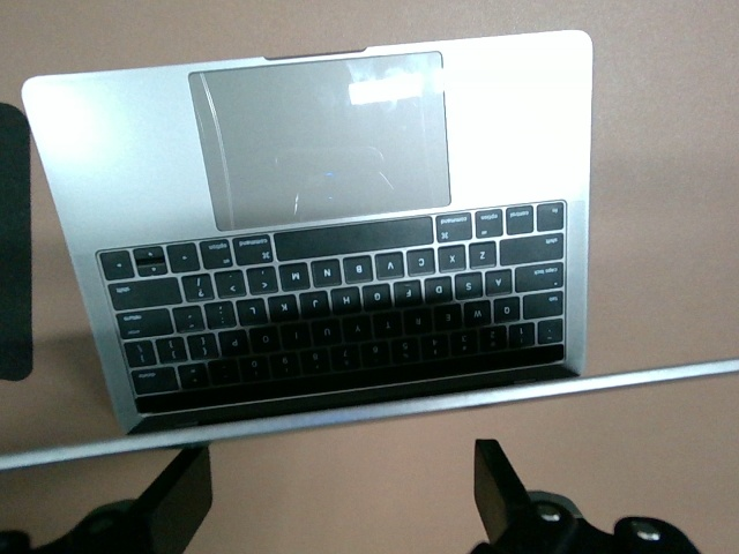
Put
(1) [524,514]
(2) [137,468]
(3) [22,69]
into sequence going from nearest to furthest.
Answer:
(1) [524,514] < (3) [22,69] < (2) [137,468]

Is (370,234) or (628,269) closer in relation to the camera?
(370,234)

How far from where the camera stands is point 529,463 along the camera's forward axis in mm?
317

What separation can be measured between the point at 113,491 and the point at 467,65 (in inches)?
13.66

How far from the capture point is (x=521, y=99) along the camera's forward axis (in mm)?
251

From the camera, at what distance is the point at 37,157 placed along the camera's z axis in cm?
24.1

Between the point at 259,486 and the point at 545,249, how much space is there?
0.804ft

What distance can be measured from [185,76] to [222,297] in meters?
0.12

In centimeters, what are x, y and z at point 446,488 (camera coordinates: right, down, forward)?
(5.2, 14.7, 31.7)

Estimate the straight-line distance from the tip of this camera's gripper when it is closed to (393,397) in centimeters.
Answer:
12.9

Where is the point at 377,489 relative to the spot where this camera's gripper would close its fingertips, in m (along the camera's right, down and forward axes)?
(0.013, 0.084, 0.148)

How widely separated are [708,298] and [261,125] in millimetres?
305

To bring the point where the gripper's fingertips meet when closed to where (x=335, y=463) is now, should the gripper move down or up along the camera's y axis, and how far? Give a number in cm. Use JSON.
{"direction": "down", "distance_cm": 6.2}

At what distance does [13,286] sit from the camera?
0.26 metres

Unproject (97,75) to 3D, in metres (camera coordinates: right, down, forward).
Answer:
(-0.144, -0.108, 0.231)

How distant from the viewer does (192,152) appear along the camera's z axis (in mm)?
243

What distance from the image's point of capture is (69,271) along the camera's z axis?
0.26 meters

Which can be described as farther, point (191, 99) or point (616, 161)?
point (616, 161)

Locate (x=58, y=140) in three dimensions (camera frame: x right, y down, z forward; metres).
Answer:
(-0.168, -0.076, 0.237)

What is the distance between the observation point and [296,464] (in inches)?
11.90

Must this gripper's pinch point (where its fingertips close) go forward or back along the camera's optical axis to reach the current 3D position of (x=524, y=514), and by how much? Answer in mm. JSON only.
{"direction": "back", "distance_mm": 58}

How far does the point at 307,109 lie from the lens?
24.3 cm

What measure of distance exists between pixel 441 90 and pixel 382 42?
4.1cm

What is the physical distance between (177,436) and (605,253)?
0.977 feet

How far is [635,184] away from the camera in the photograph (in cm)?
27.2

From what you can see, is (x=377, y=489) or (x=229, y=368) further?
(x=377, y=489)

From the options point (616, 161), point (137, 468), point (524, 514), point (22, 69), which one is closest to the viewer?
point (524, 514)
